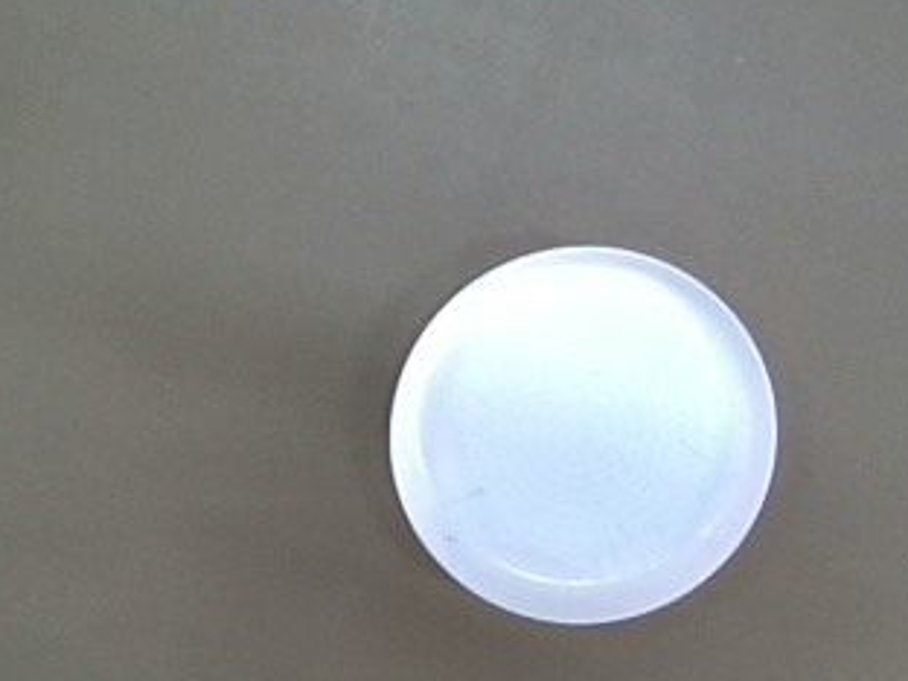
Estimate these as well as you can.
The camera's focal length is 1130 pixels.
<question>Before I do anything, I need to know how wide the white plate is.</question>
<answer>It's about 18.7 cm across.</answer>
